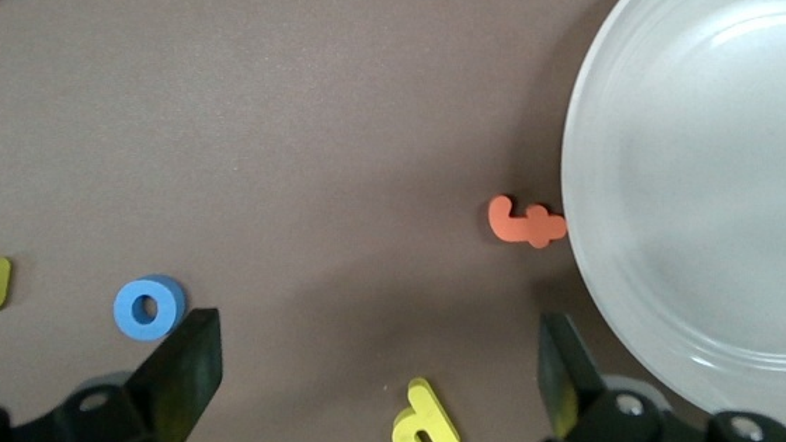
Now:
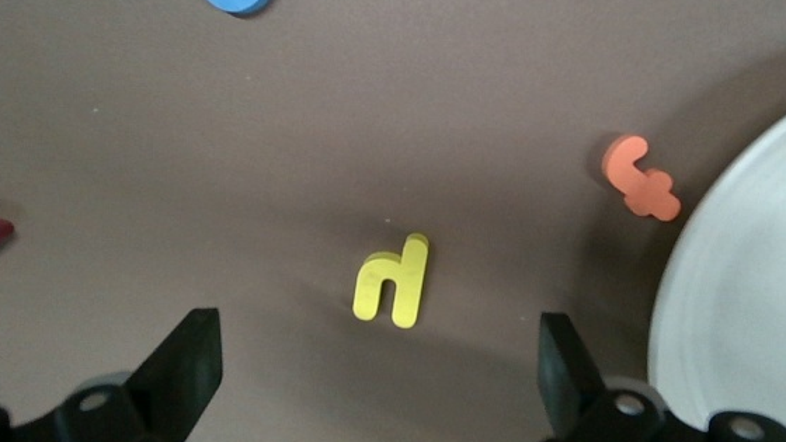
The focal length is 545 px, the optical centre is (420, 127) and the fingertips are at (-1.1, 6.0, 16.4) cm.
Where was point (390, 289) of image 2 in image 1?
[426, 437]
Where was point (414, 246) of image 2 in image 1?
[415, 392]
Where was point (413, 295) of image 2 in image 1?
[444, 430]
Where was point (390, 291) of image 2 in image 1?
[427, 438]
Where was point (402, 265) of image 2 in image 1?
[418, 413]
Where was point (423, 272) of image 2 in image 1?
[438, 407]
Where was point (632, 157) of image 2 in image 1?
[505, 213]
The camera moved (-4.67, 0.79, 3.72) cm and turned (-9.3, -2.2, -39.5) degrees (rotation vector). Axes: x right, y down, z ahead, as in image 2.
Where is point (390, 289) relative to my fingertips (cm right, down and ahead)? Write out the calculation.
Match in image 1: (426, 437)
Lens distortion: small
With the camera's turn undone = (426, 437) rotated by (9.3, 2.2, 39.5) degrees = (288, 280)
Parallax in x = 288 - 390 = -102 px
Pixels from centre = 288 - 420 = -132 px
Depth = (focal length * move right - pixels from centre * move ahead) / parallax = (545 * (-4.67) - (-132) * 3.72) / (-102) = (-2545.15 - (-491.04)) / (-102) = -2054.11 / (-102) = 20.1 cm
Right of the camera = (x - centre x) * depth / focal length = (390 - 420) * 20.1 / 545 = -1.1 cm
Down from the camera = (y - centre y) * depth / focal length = (289 - 127) * 20.1 / 545 = 6.0 cm
From the fingertips = (right, down, depth) - fingertips = (-1.1, 6.0, 20.1) - (-1.1, 6.0, 16.4) = (0.0, 0.0, 3.7) cm
Between the fingers? no
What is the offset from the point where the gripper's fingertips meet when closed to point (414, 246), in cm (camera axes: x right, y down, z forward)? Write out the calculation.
Match in image 1: (415, 392)
Lens distortion: small
With the camera's turn undone = (415, 392) rotated by (9.3, 2.2, 39.5) degrees = (305, 243)
Parallax in x = 305 - 414 = -109 px
Pixels from centre = 305 - 420 = -115 px
Depth = (focal length * move right - pixels from centre * move ahead) / parallax = (545 * (-4.67) - (-115) * 3.72) / (-109) = (-2545.15 - (-427.8)) / (-109) = -2117.35 / (-109) = 19.4 cm
Right of the camera = (x - centre x) * depth / focal length = (414 - 420) * 19.4 / 545 = -0.2 cm
Down from the camera = (y - centre y) * depth / focal length = (246 - 127) * 19.4 / 545 = 4.2 cm
From the fingertips = (right, down, depth) - fingertips = (-0.2, 4.2, 19.4) - (-1.1, 6.0, 16.4) = (0.9, -1.8, 3.0) cm
Between the fingers? no
